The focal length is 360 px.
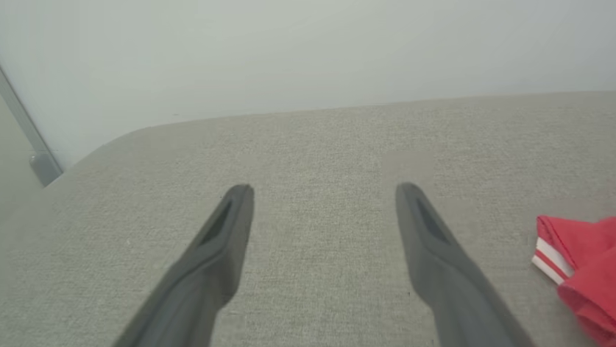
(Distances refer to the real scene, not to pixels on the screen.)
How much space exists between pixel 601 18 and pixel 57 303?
752mm

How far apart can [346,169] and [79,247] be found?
23.3cm

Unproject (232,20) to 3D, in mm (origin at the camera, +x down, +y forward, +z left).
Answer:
(-257, 611, 123)

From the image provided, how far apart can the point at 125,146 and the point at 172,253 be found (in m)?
0.264

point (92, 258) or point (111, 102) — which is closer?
point (92, 258)

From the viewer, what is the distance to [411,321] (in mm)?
197

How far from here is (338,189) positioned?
303mm

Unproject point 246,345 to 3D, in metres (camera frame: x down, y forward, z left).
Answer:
(0.097, 0.207, 0.034)

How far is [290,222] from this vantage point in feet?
0.921

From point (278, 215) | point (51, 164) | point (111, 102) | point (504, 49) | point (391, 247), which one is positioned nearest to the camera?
point (391, 247)

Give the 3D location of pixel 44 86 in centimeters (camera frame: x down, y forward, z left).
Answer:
(-17.7, 76.0, 53.1)

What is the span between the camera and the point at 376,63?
60.7cm

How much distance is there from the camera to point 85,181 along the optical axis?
42.1 centimetres

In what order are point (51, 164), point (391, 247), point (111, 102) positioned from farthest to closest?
point (51, 164), point (111, 102), point (391, 247)

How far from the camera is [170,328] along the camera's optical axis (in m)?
0.070

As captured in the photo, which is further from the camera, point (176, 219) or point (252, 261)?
point (176, 219)

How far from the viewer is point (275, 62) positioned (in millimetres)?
638

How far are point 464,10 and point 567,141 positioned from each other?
32.7 centimetres

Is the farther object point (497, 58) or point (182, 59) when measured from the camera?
point (182, 59)

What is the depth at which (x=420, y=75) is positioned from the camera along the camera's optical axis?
1.984 feet

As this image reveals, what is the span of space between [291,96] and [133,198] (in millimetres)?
376

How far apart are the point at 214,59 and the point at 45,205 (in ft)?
1.212

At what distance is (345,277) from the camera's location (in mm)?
230
